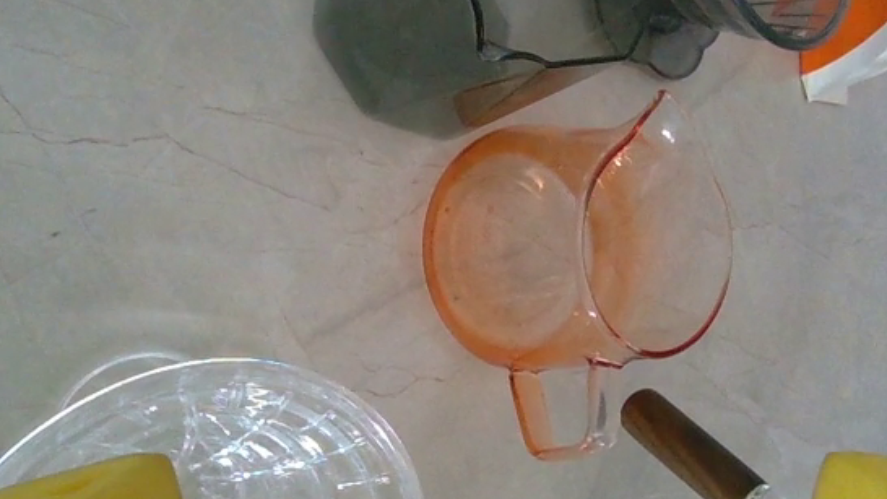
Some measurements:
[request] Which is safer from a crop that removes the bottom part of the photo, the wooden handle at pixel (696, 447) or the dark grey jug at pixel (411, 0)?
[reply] the dark grey jug
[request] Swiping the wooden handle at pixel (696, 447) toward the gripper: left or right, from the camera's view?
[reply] left
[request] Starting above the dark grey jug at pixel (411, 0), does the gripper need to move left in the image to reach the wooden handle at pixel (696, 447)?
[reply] no
